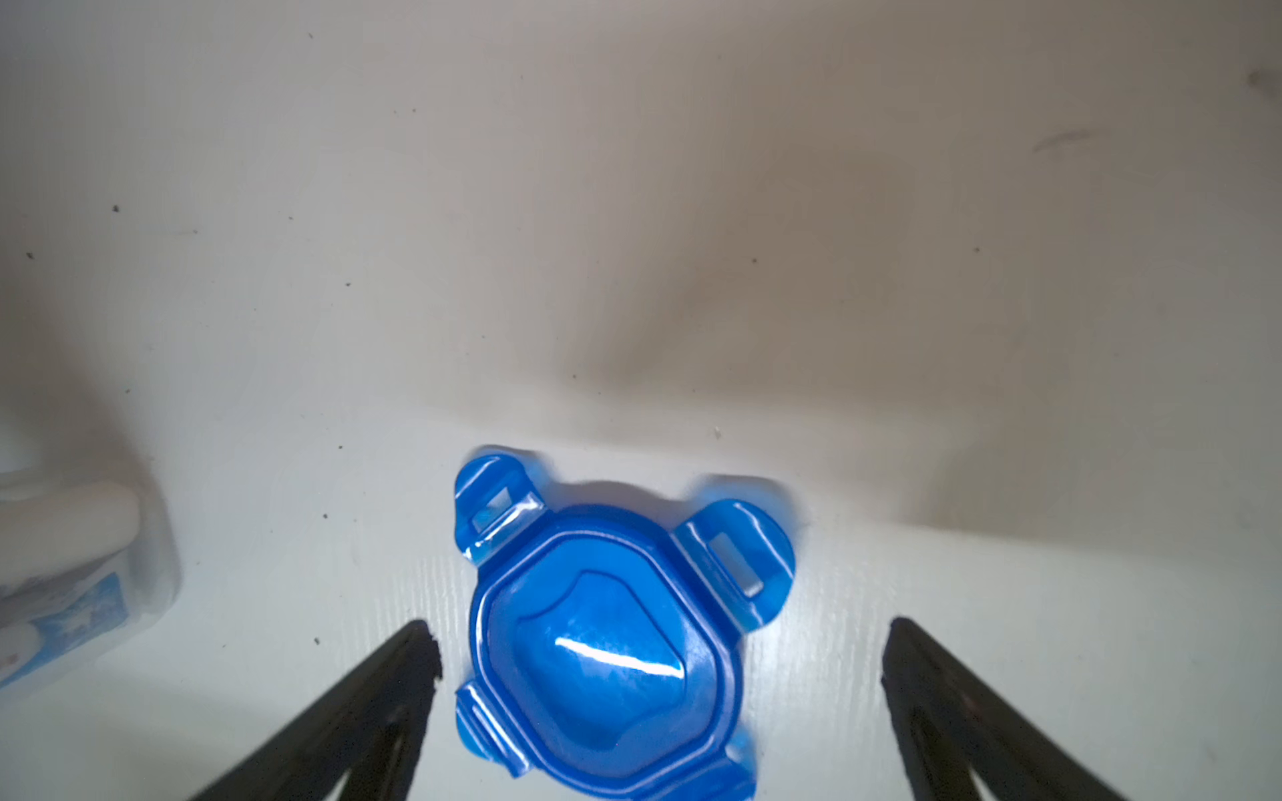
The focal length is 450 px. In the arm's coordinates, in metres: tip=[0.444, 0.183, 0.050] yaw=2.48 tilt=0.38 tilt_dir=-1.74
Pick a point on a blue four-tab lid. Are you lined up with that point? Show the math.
Blue four-tab lid: pixel (616, 607)
Spot straight below the gripper: (675, 568)
Gap right in the image ~ -0.018 m
Gap up in the image ~ -0.016 m
Image right, in the arm's axes = (cos(yaw), sin(yaw)) = (cos(2.48), sin(2.48)) = (-0.789, 0.614)
Image up, in the arm's axes = (-sin(yaw), cos(yaw)) = (-0.614, -0.789)
Move = gap right * image right + gap up * image up = -0.018 * (-0.789, 0.614) + (-0.016) * (-0.614, -0.789) = (0.024, 0.002) m
New position = tip + move = (0.444, 0.183) + (0.024, 0.002) = (0.468, 0.185) m
Distance to move = sqrt(0.024**2 + 0.002**2) = 0.024 m
Lined up (within 0.02 m)? 0.024 >= 0.02, so no
